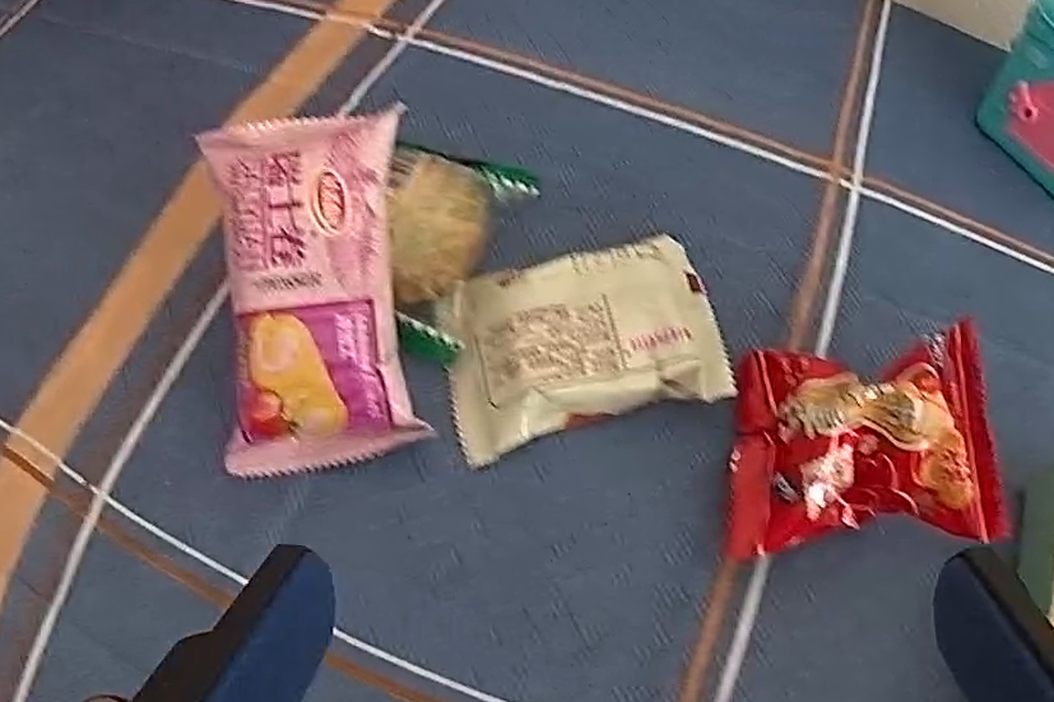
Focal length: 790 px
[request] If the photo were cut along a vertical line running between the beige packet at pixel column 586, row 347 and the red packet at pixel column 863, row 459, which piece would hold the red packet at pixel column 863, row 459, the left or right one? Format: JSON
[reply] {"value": "right"}
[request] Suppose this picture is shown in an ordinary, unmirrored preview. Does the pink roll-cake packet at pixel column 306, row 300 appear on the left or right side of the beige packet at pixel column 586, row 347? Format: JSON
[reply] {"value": "left"}
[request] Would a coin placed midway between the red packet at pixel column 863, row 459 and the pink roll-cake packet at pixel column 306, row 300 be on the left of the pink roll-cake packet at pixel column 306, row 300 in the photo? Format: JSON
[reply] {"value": "no"}
